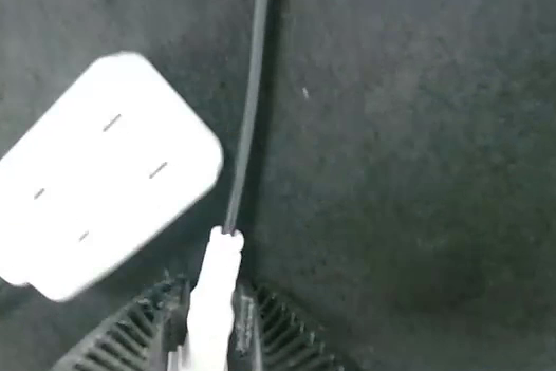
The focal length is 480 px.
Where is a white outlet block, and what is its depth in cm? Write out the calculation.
Pixel: (119, 156)
Edges: (34, 124), (143, 246)
Span in the image = √((143 − 34)² + (246 − 124)²) = 164 px
Physical span ≈ 3.3 cm
Distance = focal length × physical span / span in the image = 480 × 3.3 / 164 = 9.7 cm
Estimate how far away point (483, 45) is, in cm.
9.5
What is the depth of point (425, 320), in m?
0.120
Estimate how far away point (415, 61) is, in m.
0.096
